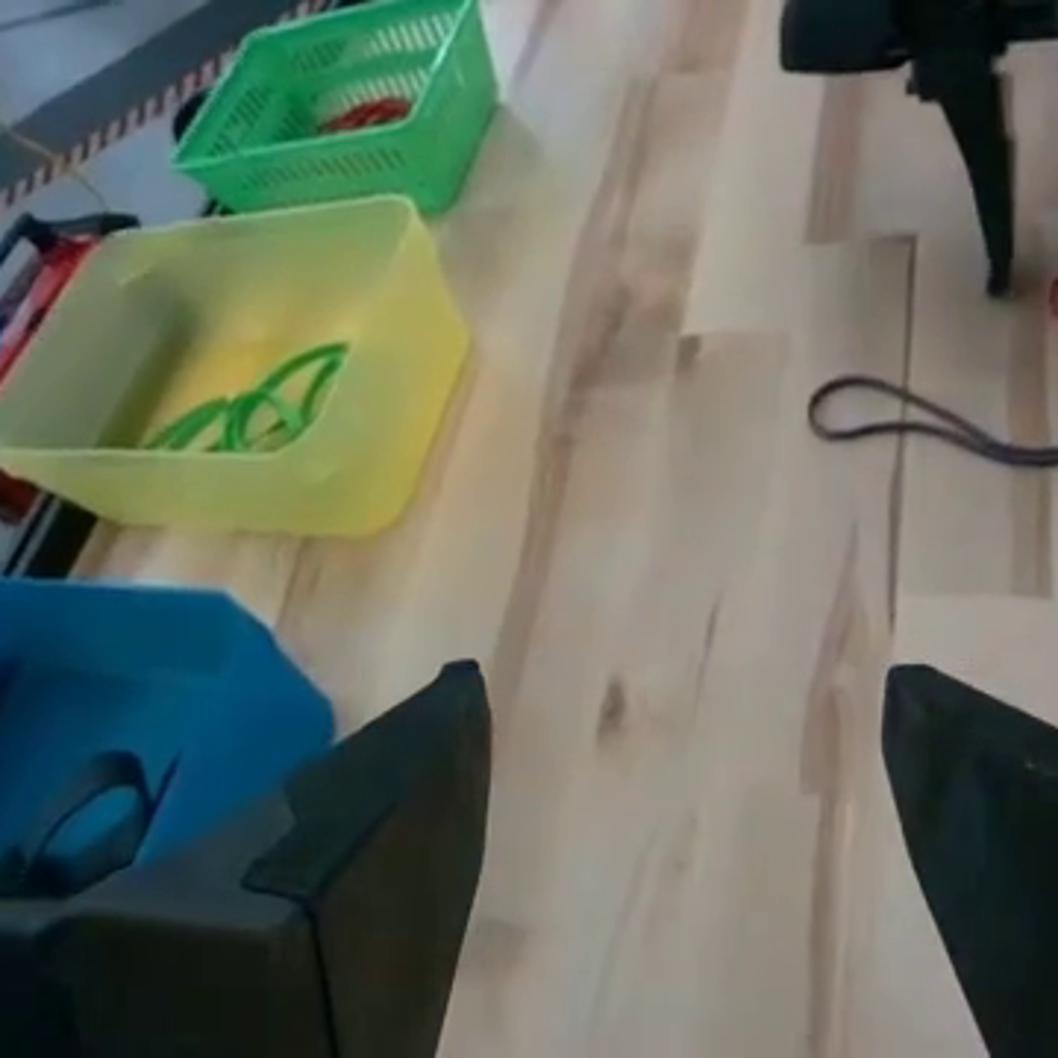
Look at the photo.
The length of the yellow basket at (201, 298) is what in m? Return JSON.
Answer:
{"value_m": 0.194}
Estimate the true distance between the yellow basket at (201, 298) and the green basket at (398, 48). Measure in m. Return JSON.
Answer:
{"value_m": 0.175}
Nearer to camera: the blue bin at (148, 674), or the green basket at (398, 48)? Return JSON.
Answer:
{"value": "blue bin"}
